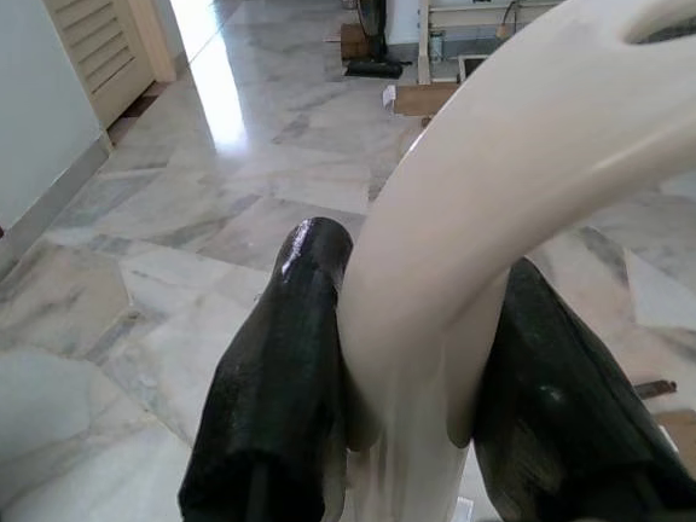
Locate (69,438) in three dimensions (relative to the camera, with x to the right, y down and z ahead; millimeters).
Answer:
(-526, 335, 934)

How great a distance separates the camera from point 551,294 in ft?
0.228

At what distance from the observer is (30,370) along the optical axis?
1.061 m

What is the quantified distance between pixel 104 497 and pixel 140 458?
7.8 cm

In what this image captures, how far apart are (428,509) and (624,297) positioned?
1.141m

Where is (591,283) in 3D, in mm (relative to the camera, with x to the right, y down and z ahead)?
(556, 51, 1097)

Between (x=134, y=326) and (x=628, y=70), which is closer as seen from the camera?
(x=628, y=70)

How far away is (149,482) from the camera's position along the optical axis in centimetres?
85.9

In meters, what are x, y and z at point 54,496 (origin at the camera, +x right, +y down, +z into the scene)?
(-0.510, 0.409, 0.863)

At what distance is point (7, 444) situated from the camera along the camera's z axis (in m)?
0.936

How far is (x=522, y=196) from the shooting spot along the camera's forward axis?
0.067 meters

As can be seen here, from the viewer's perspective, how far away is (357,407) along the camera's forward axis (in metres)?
0.065

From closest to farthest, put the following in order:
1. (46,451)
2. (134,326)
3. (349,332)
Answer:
(349,332), (46,451), (134,326)

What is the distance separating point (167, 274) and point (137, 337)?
20.7 cm

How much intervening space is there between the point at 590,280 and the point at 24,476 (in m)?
1.206

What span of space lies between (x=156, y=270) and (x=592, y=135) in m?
1.322

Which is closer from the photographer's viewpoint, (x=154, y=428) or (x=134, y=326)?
(x=154, y=428)

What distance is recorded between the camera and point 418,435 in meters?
0.069

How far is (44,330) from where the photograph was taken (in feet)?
3.768

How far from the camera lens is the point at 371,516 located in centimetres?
7.9

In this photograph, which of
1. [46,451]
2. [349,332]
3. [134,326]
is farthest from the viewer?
[134,326]

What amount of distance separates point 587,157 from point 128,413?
1.050 meters
